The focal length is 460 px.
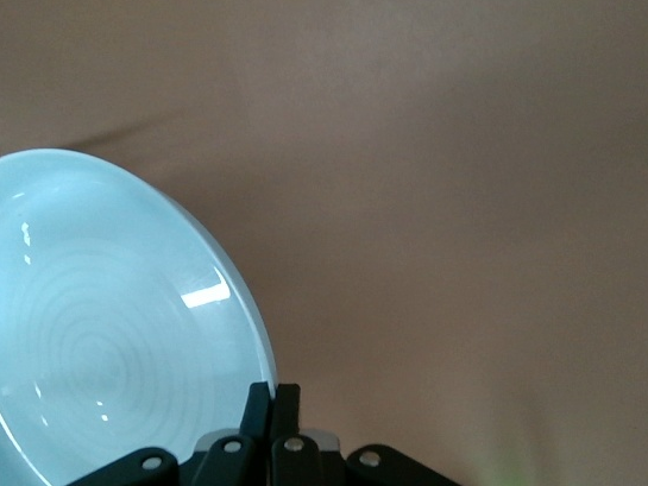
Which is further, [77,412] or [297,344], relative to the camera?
[297,344]

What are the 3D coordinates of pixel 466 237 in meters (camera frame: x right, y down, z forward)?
(0.174, -0.007, 0.569)

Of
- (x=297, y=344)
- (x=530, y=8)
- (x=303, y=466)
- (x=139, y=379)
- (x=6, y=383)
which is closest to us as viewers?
(x=303, y=466)

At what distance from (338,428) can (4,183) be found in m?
0.569

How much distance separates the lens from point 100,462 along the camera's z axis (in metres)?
0.192

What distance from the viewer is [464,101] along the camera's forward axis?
52.6 centimetres

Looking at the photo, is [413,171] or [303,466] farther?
[413,171]

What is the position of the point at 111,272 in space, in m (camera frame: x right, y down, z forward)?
(-0.081, 0.011, 0.171)

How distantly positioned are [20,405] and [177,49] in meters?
0.418

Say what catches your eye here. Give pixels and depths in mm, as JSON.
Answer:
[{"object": "plate", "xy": [88, 333], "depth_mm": 181}]

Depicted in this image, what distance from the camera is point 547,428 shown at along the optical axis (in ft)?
2.127

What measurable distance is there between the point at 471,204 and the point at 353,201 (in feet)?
0.464

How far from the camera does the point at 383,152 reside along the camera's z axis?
539 millimetres

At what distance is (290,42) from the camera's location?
0.503 metres

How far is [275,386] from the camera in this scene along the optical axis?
0.506 ft

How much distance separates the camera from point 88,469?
194 mm

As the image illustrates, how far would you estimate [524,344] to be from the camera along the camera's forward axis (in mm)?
611

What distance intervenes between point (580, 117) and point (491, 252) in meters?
0.183
